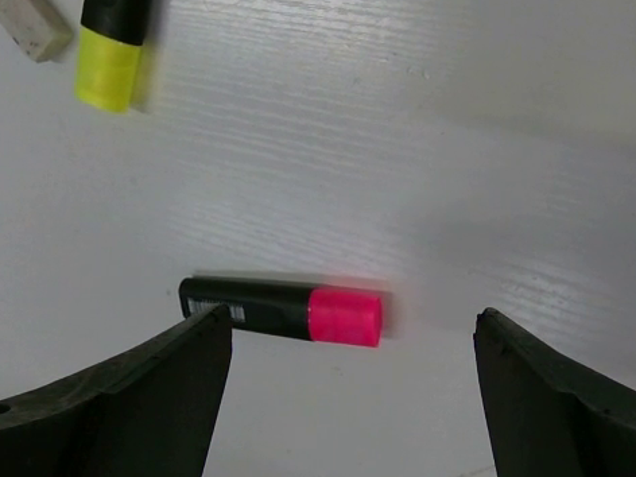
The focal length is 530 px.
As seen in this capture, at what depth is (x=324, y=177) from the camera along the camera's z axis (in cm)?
23.8

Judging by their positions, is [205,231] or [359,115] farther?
[205,231]

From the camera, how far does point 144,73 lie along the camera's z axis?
25.1 centimetres

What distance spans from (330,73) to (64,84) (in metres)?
0.136

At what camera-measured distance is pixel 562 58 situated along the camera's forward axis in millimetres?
189

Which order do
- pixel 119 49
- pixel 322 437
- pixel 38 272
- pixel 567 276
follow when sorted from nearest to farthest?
1. pixel 567 276
2. pixel 119 49
3. pixel 322 437
4. pixel 38 272

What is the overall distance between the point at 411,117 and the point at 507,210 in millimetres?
55

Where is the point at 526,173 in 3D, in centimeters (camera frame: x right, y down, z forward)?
(8.4, -2.6, 20.7)

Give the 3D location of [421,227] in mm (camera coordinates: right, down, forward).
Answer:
(46, -5, 230)

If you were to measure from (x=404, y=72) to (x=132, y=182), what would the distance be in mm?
147

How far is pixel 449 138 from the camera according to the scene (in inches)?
8.38

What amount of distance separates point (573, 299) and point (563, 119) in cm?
7.7

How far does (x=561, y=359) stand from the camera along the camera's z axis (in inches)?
3.90

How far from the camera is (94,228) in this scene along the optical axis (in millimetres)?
294

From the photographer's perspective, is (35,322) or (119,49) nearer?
(119,49)

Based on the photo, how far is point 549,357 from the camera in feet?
0.327

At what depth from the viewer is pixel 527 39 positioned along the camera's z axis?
0.626 feet

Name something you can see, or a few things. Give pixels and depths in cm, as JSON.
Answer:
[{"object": "pink highlighter", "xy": [286, 313], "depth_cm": 25.3}]
